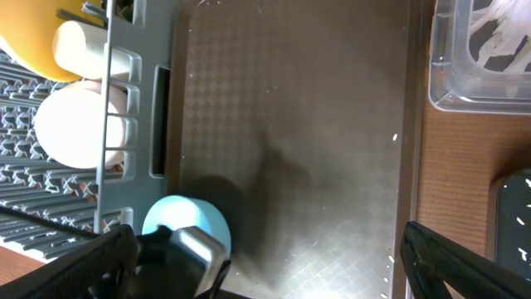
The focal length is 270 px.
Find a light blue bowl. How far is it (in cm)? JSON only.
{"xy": [179, 212], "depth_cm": 31.8}
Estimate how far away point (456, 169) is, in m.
0.243
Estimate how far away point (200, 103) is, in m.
0.361
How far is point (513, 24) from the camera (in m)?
0.212
